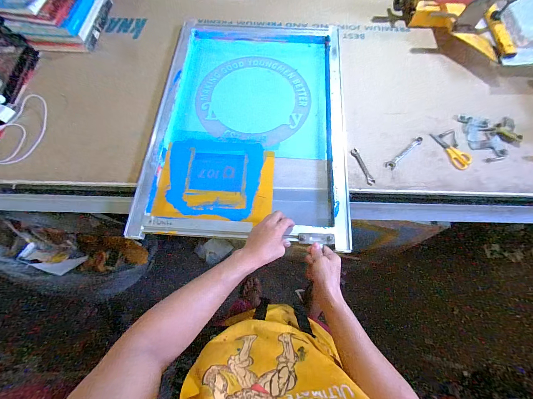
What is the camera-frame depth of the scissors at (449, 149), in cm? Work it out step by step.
Opposite edges: (441, 133), (467, 167)
Real span across the view ≈ 12.4 cm
Span in pixels = √((467 - 441)² + (167 - 133)²) = 43 px
Focal length ≈ 230 px
Distance from the camera = focal length × real span / span in pixels = 230 × 12.4 / 43 = 66.3 cm
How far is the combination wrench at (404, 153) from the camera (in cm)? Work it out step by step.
Opposite edges: (386, 167), (422, 138)
Real span across the view ≈ 13.2 cm
Span in pixels = √((422 - 386)² + (167 - 138)²) = 46 px
Distance from the camera = focal length × real span / span in pixels = 230 × 13.2 / 46 = 66.0 cm
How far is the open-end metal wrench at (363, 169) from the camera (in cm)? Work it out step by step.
Opposite edges: (352, 148), (372, 185)
Real span across the view ≈ 11.5 cm
Span in pixels = √((372 - 352)² + (185 - 148)²) = 42 px
Distance from the camera = focal length × real span / span in pixels = 230 × 11.5 / 42 = 63.0 cm
